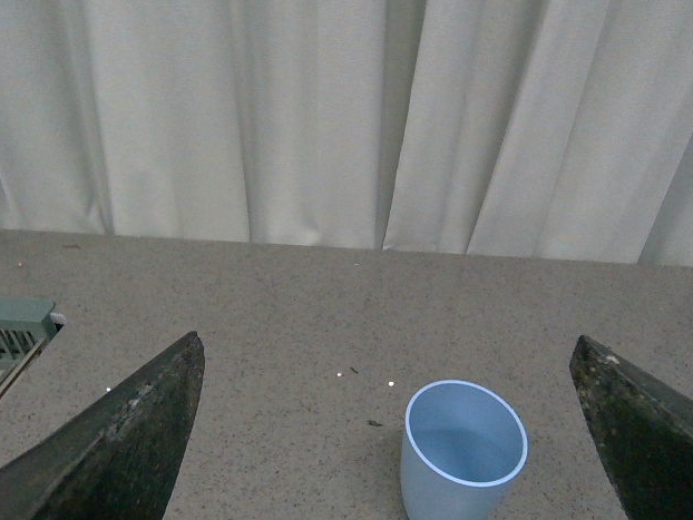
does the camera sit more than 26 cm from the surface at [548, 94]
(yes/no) yes
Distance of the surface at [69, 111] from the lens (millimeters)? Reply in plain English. The z-distance from the camera to the surface at [69, 111] is 567 mm.
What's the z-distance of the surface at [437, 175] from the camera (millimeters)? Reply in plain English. Looking through the camera, the surface at [437, 175] is about 597 mm away.
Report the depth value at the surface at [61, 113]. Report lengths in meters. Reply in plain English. The camera is separated from the surface at [61, 113] by 0.564 m.
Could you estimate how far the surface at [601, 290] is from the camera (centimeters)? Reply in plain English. The surface at [601, 290] appears at a camera distance of 61.2 cm.
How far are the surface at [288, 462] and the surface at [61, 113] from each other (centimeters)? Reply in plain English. The segment joining the surface at [288, 462] and the surface at [61, 113] has a length of 51.5 cm.
